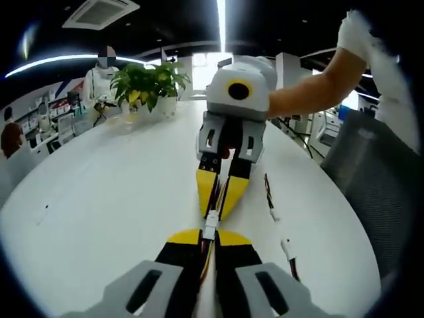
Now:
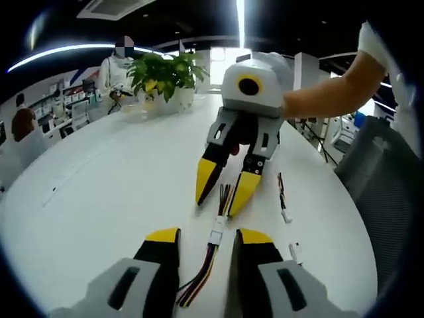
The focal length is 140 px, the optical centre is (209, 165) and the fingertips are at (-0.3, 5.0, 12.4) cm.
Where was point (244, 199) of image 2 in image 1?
[233, 203]
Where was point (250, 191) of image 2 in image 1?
[239, 195]
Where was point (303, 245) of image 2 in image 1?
[293, 242]
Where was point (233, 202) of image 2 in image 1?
[223, 206]
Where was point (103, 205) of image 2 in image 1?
[100, 217]
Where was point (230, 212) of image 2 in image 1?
[222, 216]
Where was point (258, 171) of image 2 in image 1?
[246, 175]
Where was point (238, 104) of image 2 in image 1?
[227, 109]
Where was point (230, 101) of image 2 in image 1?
[221, 106]
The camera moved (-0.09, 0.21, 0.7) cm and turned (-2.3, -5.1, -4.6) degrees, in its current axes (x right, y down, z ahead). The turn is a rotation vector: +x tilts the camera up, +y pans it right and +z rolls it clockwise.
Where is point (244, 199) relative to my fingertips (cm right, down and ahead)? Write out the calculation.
Same point in image 1: (233, 203)
Lens distortion: small
Without the rotation = (233, 203) rotated by (2.3, 5.1, 4.6) degrees = (243, 200)
Shift in x = 243 - 244 = -1 px, too small to triangulate
Depth ~ 13.2 cm
Right of the camera ~ 3.4 cm
Down from the camera ~ 3.4 cm
Offset = (right, down, depth) - fingertips = (3.4, 3.4, 13.2) - (-0.3, 5.0, 12.4) = (3.7, -1.6, 0.8) cm
Is that point where the fingertips would close? maybe
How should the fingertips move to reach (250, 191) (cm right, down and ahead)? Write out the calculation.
Same point in image 1: (239, 195)
Lens distortion: small
Without the rotation = (239, 195) rotated by (2.3, 5.1, 4.6) degrees = (250, 193)
Shift in y = 193 - 191 = 2 px, too small to triangulate
Depth ~ 13.3 cm
Right of the camera ~ 4.0 cm
Down from the camera ~ 2.6 cm
Offset = (right, down, depth) - fingertips = (4.0, 2.6, 13.3) - (-0.3, 5.0, 12.4) = (4.3, -2.4, 0.9) cm
Is that point where the fingertips would close? no
